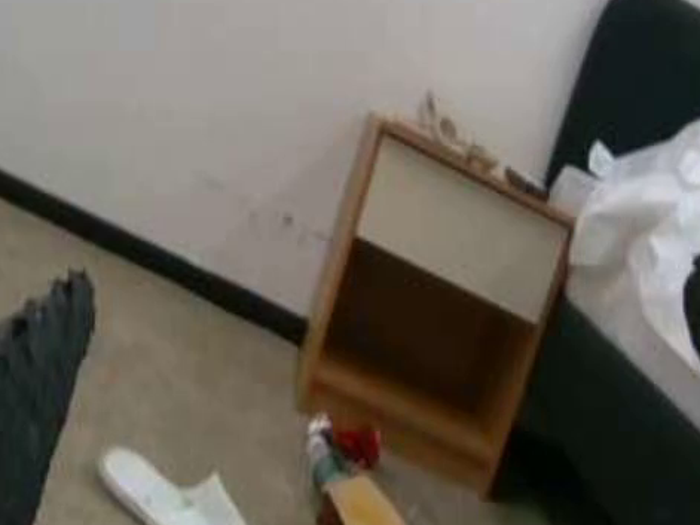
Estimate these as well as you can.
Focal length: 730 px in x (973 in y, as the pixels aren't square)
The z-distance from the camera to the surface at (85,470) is 0.915 m.
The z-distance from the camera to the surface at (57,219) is 1.592 m.
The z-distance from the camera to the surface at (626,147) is 1.593 m.
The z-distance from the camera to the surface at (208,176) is 1.605 m.
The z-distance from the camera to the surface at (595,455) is 1.094 m.
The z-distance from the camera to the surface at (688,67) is 1.556 m.
